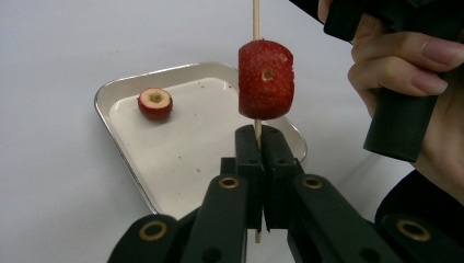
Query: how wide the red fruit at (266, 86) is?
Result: 0.020 metres
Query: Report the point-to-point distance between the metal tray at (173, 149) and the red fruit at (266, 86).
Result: 0.135 metres
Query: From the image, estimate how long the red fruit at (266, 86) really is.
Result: 0.028 metres
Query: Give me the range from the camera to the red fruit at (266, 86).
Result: 0.083 metres
